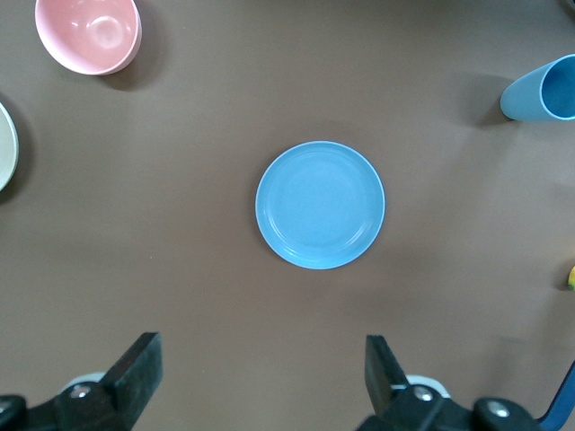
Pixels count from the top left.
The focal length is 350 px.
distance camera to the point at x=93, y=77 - 20.5 inches
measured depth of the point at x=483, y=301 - 22.9 inches
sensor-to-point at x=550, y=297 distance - 22.9 inches
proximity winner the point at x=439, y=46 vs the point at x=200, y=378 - the point at x=439, y=46
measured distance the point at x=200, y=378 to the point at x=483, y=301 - 19.9 inches
